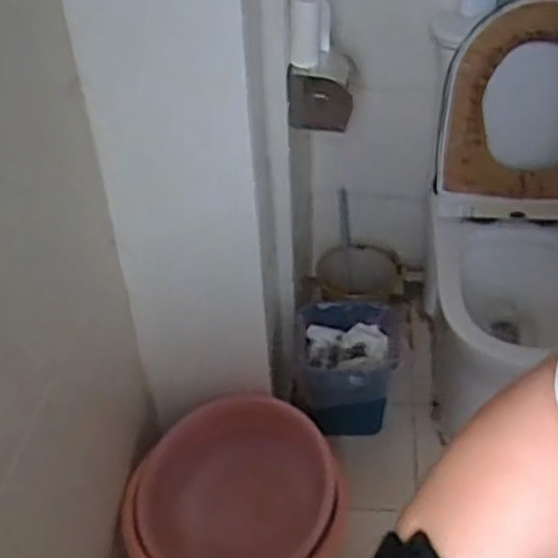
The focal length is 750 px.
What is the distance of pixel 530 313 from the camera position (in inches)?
65.78

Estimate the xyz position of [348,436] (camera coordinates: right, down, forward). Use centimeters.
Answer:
(15.6, 35.5, 168.6)

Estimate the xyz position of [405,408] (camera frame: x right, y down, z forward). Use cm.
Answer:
(30.6, 31.3, 179.8)

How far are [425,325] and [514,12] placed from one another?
0.866 metres

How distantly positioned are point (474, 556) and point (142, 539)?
108.8 cm

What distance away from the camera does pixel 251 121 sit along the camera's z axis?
1.422 m

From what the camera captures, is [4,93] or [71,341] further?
[71,341]

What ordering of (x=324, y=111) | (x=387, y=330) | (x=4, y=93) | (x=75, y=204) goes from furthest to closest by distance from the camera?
(x=387, y=330)
(x=324, y=111)
(x=75, y=204)
(x=4, y=93)

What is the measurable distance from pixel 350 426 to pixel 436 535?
52.21 inches

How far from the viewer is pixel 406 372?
6.107 ft

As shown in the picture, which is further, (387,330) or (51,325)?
(387,330)

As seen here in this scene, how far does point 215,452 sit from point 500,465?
1.123 m

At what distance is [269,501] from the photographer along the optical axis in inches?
55.91

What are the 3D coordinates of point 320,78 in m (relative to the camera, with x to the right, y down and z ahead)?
(0.081, -0.388, 1.471)

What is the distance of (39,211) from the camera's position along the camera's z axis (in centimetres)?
132.5

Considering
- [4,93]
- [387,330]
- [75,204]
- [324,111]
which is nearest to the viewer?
[4,93]

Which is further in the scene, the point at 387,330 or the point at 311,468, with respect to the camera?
the point at 387,330

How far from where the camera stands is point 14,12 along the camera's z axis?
3.648ft

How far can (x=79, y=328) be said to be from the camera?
1.425 metres

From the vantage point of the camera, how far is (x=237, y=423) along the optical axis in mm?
1460

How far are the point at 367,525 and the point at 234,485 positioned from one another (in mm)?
270

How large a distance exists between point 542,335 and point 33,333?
107.3 cm

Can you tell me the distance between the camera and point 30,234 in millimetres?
1333
